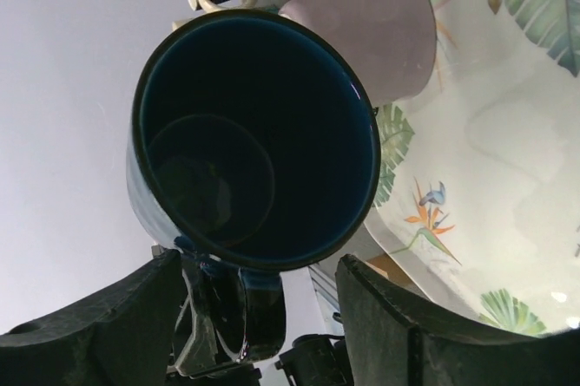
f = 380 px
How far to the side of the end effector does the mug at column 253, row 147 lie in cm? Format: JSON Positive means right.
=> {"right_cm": -0.3}
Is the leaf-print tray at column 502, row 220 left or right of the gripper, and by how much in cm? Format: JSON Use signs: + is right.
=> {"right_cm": 15.6}
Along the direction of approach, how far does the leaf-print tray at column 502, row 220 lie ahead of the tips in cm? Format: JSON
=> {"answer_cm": 6.8}
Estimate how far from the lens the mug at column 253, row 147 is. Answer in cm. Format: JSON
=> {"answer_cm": 19.1}
